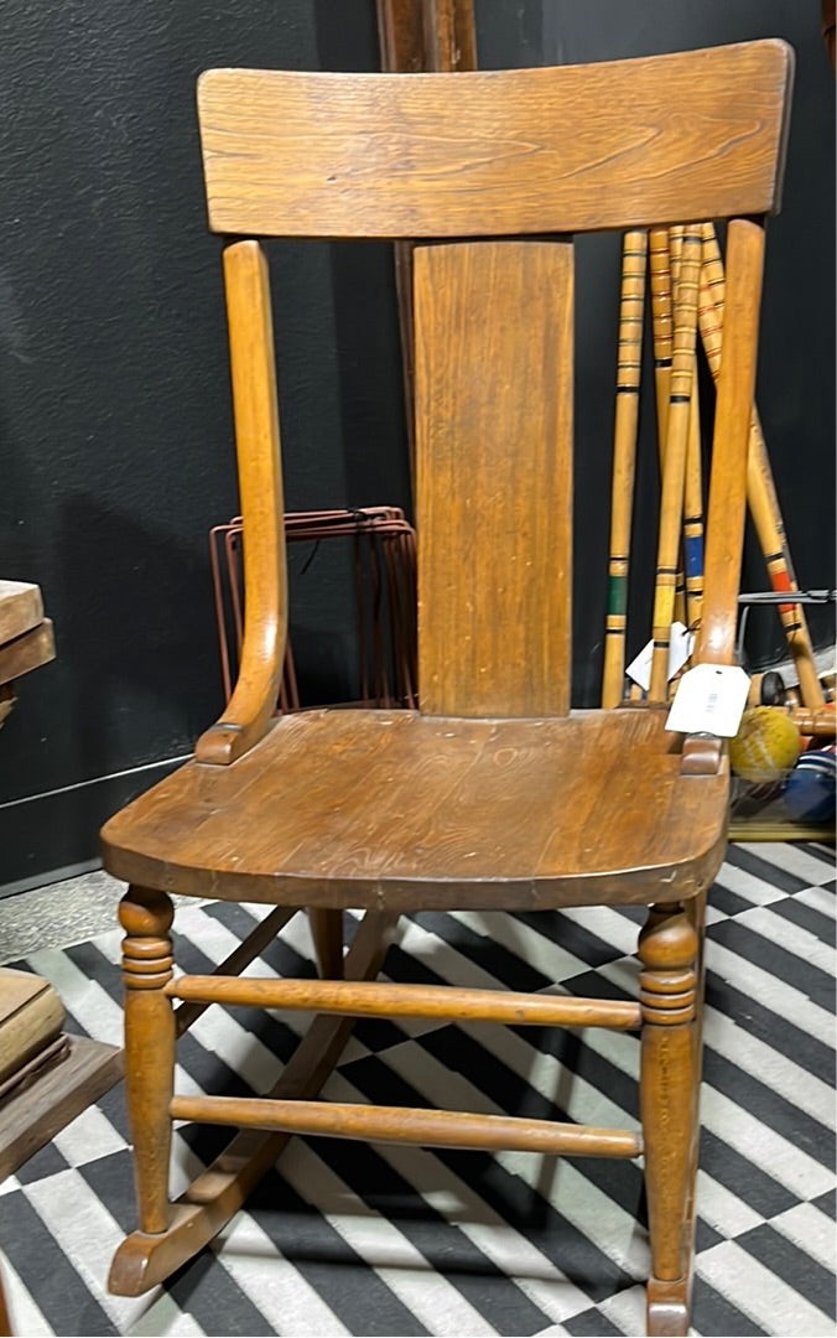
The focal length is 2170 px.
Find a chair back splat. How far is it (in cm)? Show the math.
Location: (494, 288)
Endpoints: (478, 711), (504, 73)
Size in pixels = √((504 − 478)² + (711 − 73)²) = 639 px
Physical size ≈ 47.9 cm
Depth = focal length × physical size ÷ size in pixels = 2170 × 47.9 ÷ 639 = 162.7 cm
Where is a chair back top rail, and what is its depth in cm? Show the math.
Location: (495, 148)
Endpoints: (206, 164), (784, 131)
Size in pixels = √((784 − 206)² + (164 − 131)²) = 579 px
Physical size ≈ 43.3 cm
Depth = focal length × physical size ÷ size in pixels = 2170 × 43.3 ÷ 579 = 162.3 cm
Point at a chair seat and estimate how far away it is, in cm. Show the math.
Location: (435, 817)
Endpoints: (103, 833), (723, 805)
Size in pixels = √((723 − 103)² + (833 − 805)²) = 621 px
Physical size ≈ 42.0 cm
Depth = focal length × physical size ÷ size in pixels = 2170 × 42.0 ÷ 621 = 146.8 cm
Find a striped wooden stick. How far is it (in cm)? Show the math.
Location: (758, 481)
Endpoints: (702, 232), (815, 705)
Size in pixels = √((815 − 702)² + (705 − 232)²) = 486 px
Physical size ≈ 51.0 cm
Depth = focal length × physical size ÷ size in pixels = 2170 × 51.0 ÷ 486 = 227.7 cm
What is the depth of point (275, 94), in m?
1.63
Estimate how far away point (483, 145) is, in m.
1.63
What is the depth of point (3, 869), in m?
2.11
